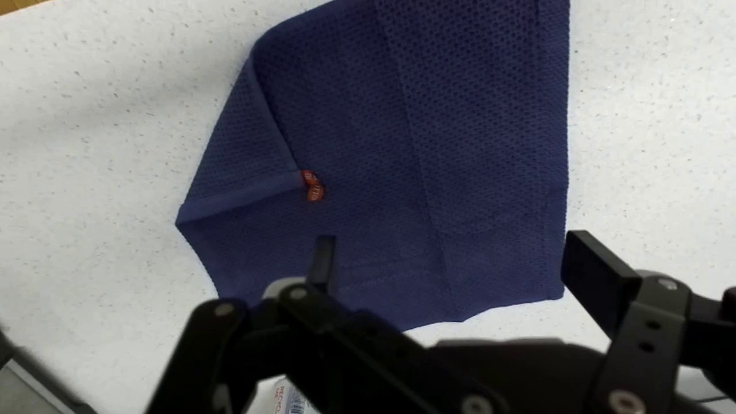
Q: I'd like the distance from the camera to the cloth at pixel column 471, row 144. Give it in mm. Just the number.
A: 346
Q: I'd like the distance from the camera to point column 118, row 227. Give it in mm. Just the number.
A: 387
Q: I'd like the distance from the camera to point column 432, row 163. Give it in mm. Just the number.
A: 354
